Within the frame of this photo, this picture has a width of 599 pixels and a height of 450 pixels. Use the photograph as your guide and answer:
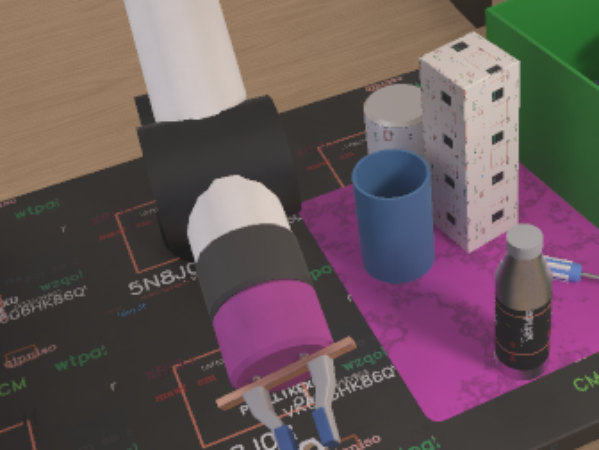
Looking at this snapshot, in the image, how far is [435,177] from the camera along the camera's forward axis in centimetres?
107.5

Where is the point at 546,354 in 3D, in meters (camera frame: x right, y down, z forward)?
(0.222, 0.117, 0.954)

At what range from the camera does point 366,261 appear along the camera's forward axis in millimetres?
1078

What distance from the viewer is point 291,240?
72.7cm

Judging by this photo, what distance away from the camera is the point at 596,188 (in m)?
1.063

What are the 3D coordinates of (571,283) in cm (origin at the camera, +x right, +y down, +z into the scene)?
(26.8, 5.8, 104.3)

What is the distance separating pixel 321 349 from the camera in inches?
27.25

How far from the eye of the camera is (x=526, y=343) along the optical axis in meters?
0.930

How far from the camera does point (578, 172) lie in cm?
108.0

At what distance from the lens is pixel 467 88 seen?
3.119 ft

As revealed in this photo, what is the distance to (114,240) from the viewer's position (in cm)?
117.4

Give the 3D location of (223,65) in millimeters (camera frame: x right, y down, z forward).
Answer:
(-54, -115, 777)
